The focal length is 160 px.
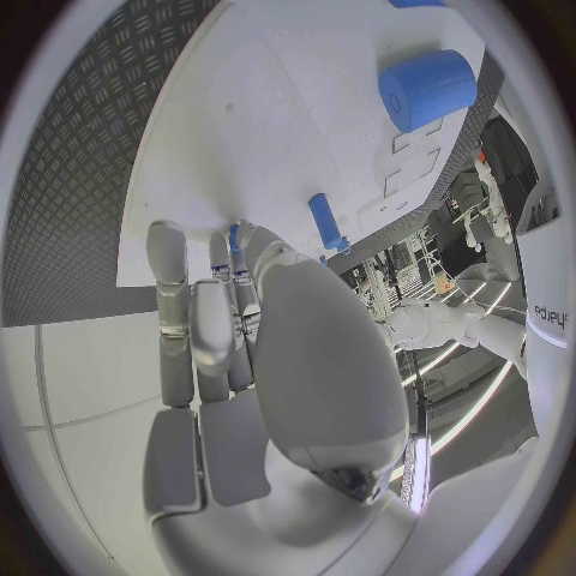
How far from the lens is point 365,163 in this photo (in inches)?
4.66

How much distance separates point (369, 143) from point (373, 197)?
0.284 feet

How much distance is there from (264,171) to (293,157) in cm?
2.0

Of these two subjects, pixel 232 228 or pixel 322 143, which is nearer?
pixel 322 143

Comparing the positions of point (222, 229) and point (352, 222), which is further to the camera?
point (352, 222)

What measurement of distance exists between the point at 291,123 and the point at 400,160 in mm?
126

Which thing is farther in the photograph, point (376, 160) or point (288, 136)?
point (376, 160)

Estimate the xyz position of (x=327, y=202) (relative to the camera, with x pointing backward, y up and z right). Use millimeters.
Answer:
(-130, 59, 38)

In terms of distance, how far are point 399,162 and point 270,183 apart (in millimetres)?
134

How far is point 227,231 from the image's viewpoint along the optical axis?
0.453ft

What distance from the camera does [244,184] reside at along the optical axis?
9.9cm

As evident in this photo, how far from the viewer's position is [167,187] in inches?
2.85

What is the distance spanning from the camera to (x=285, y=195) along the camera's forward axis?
0.126 meters

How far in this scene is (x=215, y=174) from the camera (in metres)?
0.083

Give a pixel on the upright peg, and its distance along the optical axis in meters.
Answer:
(325, 221), 0.126 meters

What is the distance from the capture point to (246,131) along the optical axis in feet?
0.221

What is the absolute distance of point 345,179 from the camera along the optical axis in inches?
5.17

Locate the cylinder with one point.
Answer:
(429,88)

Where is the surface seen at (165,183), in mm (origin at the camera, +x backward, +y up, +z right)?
(-69, 46, -66)
